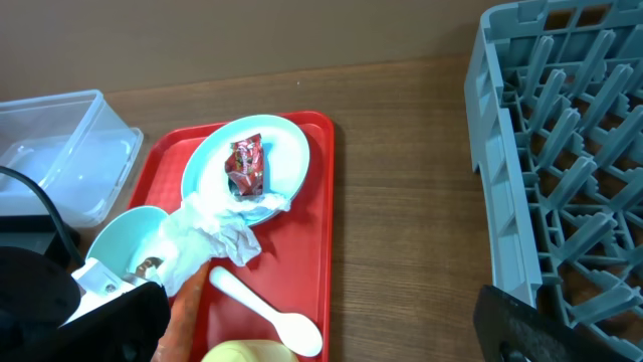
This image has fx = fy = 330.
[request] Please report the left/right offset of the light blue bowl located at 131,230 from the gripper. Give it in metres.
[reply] 0.245 metres left
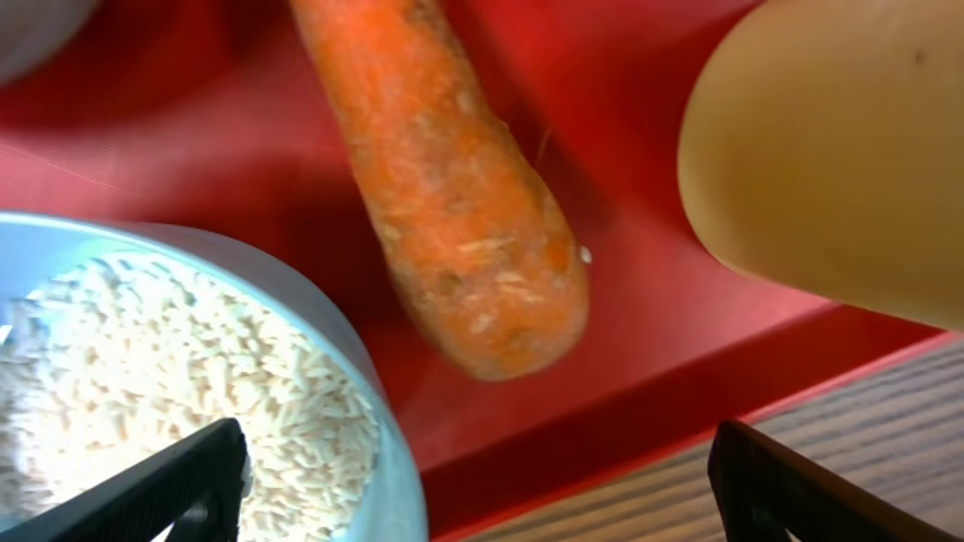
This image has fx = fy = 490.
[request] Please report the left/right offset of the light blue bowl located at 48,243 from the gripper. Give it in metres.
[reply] 0.092 metres left
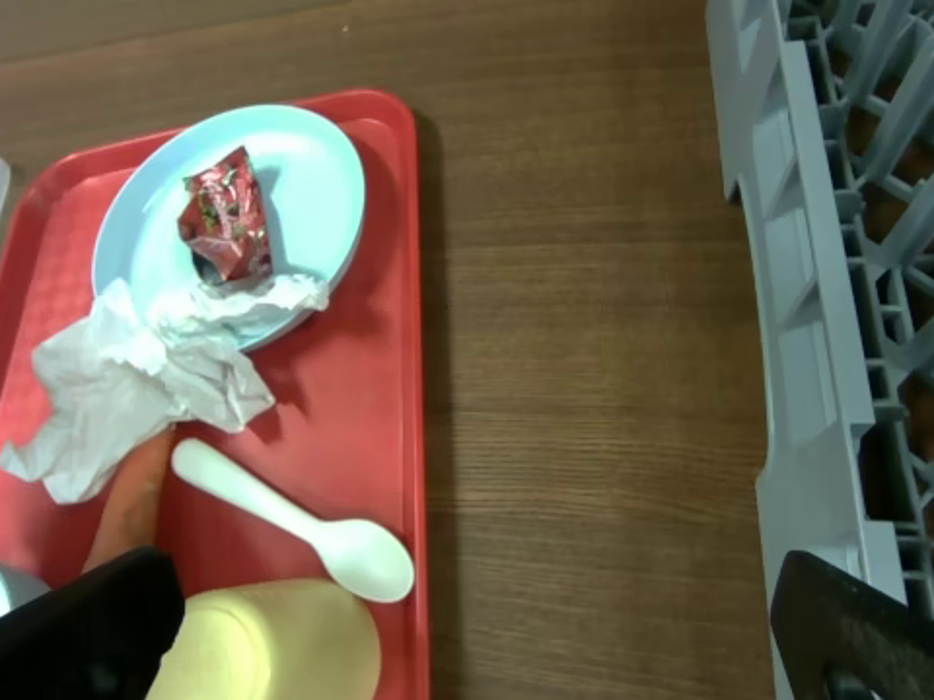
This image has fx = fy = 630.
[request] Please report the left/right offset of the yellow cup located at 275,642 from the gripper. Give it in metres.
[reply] 0.069 metres left
